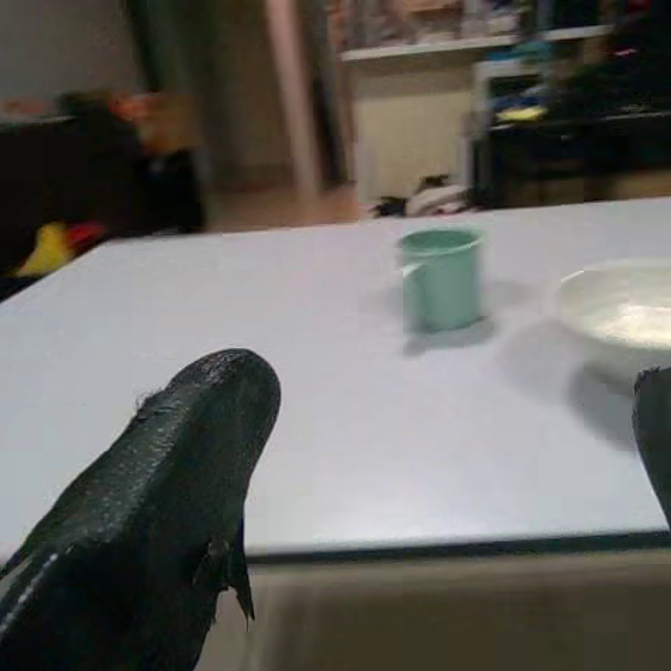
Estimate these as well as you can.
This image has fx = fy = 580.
<question>What would you say the width of the mug seen at (439, 260) is?</question>
<answer>2.5 inches</answer>
<question>From where this photo was taken, how far away is the mug seen at (439, 260)?</question>
<answer>18.6 inches</answer>
